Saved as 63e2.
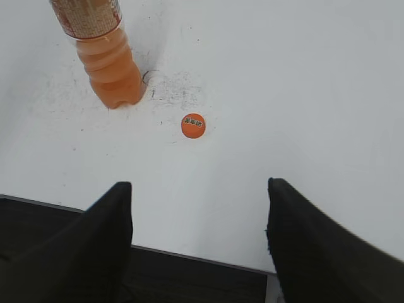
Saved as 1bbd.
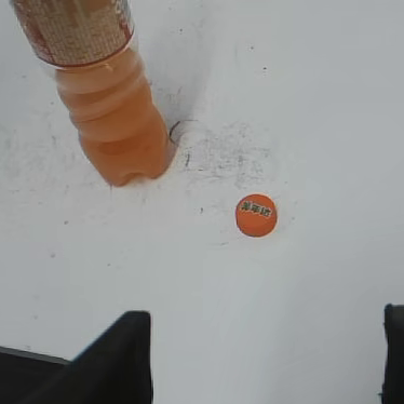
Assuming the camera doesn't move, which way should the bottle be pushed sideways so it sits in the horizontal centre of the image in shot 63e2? right
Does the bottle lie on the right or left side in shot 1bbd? left
